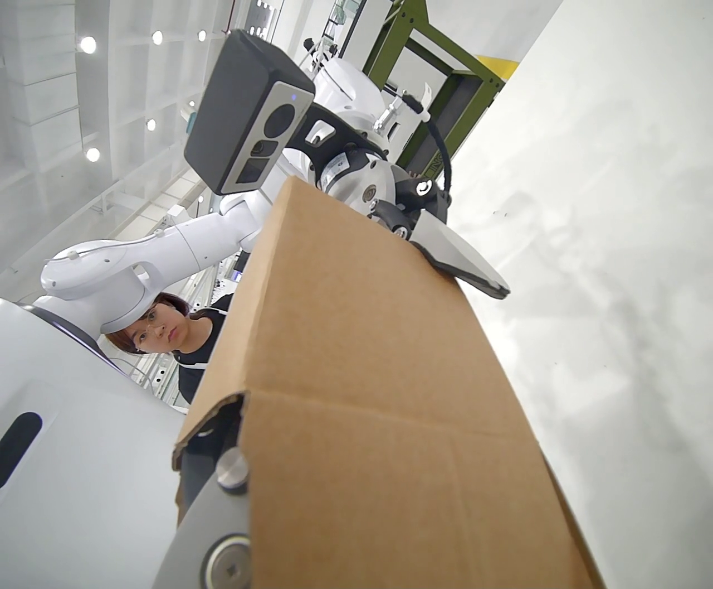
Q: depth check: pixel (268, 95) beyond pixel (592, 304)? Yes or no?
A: no
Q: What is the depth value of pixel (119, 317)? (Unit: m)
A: The depth is 0.40 meters.
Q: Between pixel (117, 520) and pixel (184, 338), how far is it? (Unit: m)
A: About 0.60 meters apart.
